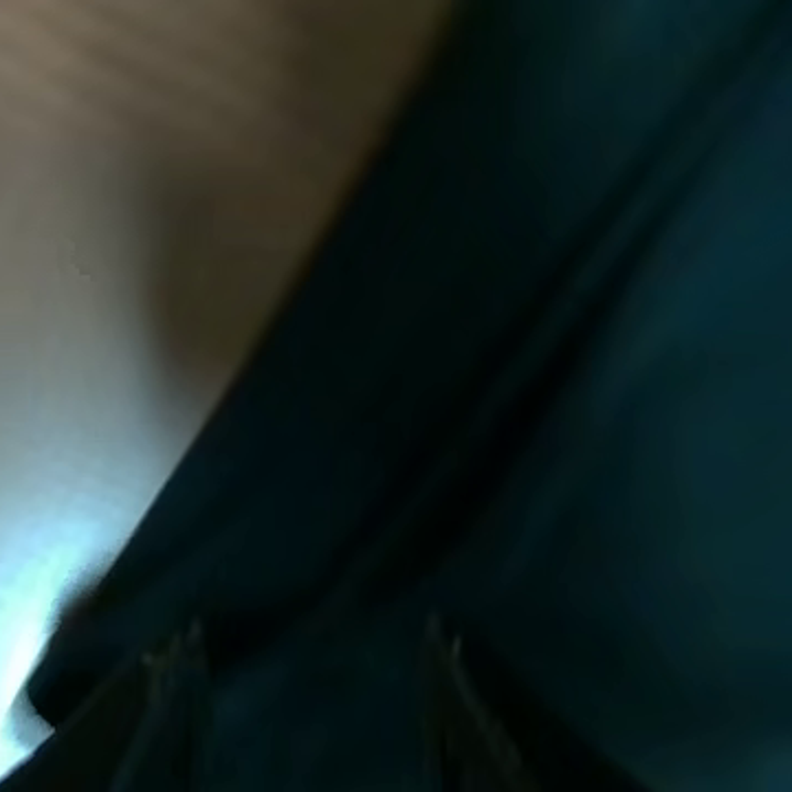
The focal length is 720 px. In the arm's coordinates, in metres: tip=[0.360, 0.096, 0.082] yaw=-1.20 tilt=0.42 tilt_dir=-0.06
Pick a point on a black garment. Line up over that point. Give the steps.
Black garment: at (610, 427)
Spot straight below the gripper: (246, 500)
Gap right in the image ≈ 0.098 m
Gap up in the image ≈ 0.019 m
Image right, in the arm's axes = (cos(yaw), sin(yaw)) = (cos(-1.20), sin(-1.20)) = (0.362, -0.932)
Image up, in the arm's axes = (-sin(yaw), cos(yaw)) = (0.932, 0.362)
Move = gap right × image right + gap up × image up = 0.098 × (0.362, -0.932) + 0.019 × (0.932, 0.362) = (0.053, -0.084) m
Target = tip + move = (0.360, 0.096) + (0.053, -0.084) = (0.413, 0.012) m
Distance to move = √(0.053² + (-0.084)²) = 0.099 m
Lined up to begin with (within 0.02 m)? 0.099 ≥ 0.02, so no
